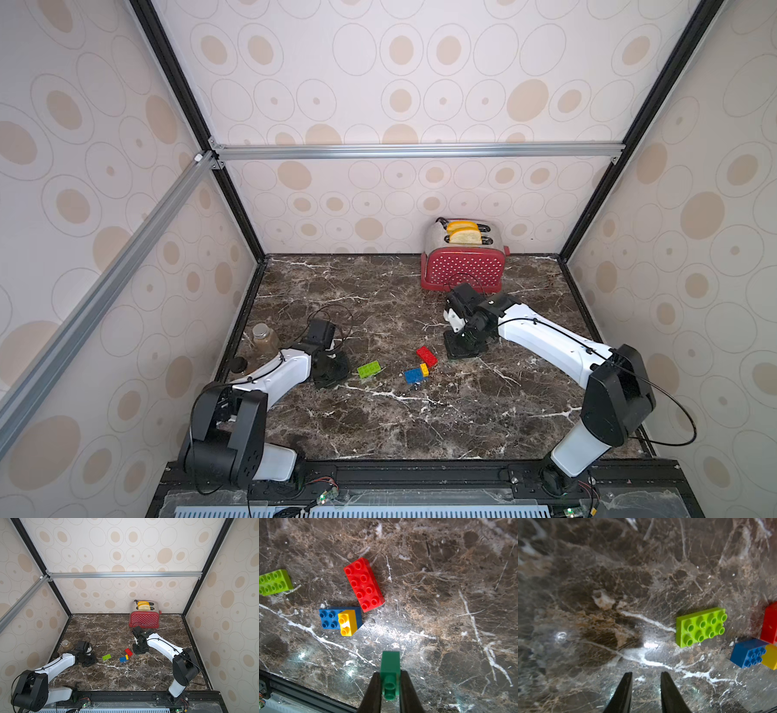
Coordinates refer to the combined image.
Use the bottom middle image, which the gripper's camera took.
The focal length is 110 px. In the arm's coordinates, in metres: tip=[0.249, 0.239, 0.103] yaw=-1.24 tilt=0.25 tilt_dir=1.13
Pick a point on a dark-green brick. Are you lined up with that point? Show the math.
Dark-green brick: at (390, 663)
Spot straight below the gripper: (391, 677)
Gap right in the image ≈ 0.000 m
Gap up in the image ≈ 0.015 m
Image right, in the arm's axes = (cos(yaw), sin(yaw)) = (cos(-1.24), sin(-1.24)) = (0.325, -0.946)
Image up, in the arm's axes = (-sin(yaw), cos(yaw)) = (0.946, 0.325)
Move = gap right × image right + gap up × image up = 0.000 × (0.325, -0.946) + 0.015 × (0.946, 0.325) = (0.014, 0.005) m
New position = tip + move = (0.249, 0.239) + (0.014, 0.005) = (0.263, 0.244) m
Length of the move = √(0.014² + 0.005²) = 0.015 m
Lined up (within 0.02 m)? 0.015 < 0.02, so yes
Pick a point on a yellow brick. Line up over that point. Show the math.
Yellow brick: at (347, 622)
Spot straight below the gripper: (391, 677)
Gap right in the image ≈ -0.072 m
Gap up in the image ≈ 0.022 m
Image right, in the arm's axes = (cos(yaw), sin(yaw)) = (cos(-1.24), sin(-1.24)) = (0.325, -0.946)
Image up, in the arm's axes = (-sin(yaw), cos(yaw)) = (0.946, 0.325)
Move = gap right × image right + gap up × image up = -0.072 × (0.325, -0.946) + 0.022 × (0.946, 0.325) = (-0.003, 0.075) m
New position = tip + move = (0.249, 0.239) + (-0.003, 0.075) = (0.246, 0.314) m
Length of the move = √((-0.003)² + 0.075²) = 0.075 m
Lined up before the move (within 0.02 m)? 0.075 ≥ 0.02, so no
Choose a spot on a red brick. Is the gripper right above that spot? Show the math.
Red brick: at (364, 584)
Spot straight below the gripper: (391, 677)
Gap right in the image ≈ -0.052 m
Gap up in the image ≈ 0.070 m
Image right, in the arm's axes = (cos(yaw), sin(yaw)) = (cos(-1.24), sin(-1.24)) = (0.325, -0.946)
Image up, in the arm's axes = (-sin(yaw), cos(yaw)) = (0.946, 0.325)
Move = gap right × image right + gap up × image up = -0.052 × (0.325, -0.946) + 0.070 × (0.946, 0.325) = (0.049, 0.072) m
New position = tip + move = (0.249, 0.239) + (0.049, 0.072) = (0.298, 0.311) m
Length of the move = √(0.049² + 0.072²) = 0.087 m
Lined up (within 0.02 m)? 0.087 ≥ 0.02, so no
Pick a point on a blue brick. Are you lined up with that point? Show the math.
Blue brick: at (329, 620)
Spot straight below the gripper: (391, 677)
Gap right in the image ≈ -0.117 m
Gap up in the image ≈ 0.016 m
Image right, in the arm's axes = (cos(yaw), sin(yaw)) = (cos(-1.24), sin(-1.24)) = (0.325, -0.946)
Image up, in the arm's axes = (-sin(yaw), cos(yaw)) = (0.946, 0.325)
Move = gap right × image right + gap up × image up = -0.117 × (0.325, -0.946) + 0.016 × (0.946, 0.325) = (-0.023, 0.116) m
New position = tip + move = (0.249, 0.239) + (-0.023, 0.116) = (0.226, 0.355) m
Length of the move = √((-0.023)² + 0.116²) = 0.118 m
Lined up (within 0.02 m)? 0.118 ≥ 0.02, so no
